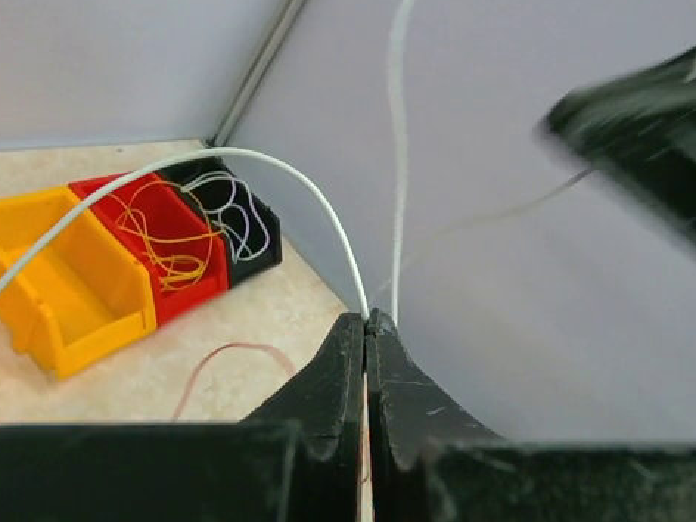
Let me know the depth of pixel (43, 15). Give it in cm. I'd say 64.9 cm.
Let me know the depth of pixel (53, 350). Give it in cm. I'd say 52.5 cm.
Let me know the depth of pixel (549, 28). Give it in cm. I'd say 71.5 cm.
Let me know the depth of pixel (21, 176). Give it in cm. I'd say 71.4 cm.
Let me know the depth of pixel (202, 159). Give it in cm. I'd say 81.9 cm.
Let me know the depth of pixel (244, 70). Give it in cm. I'd say 96.3 cm.
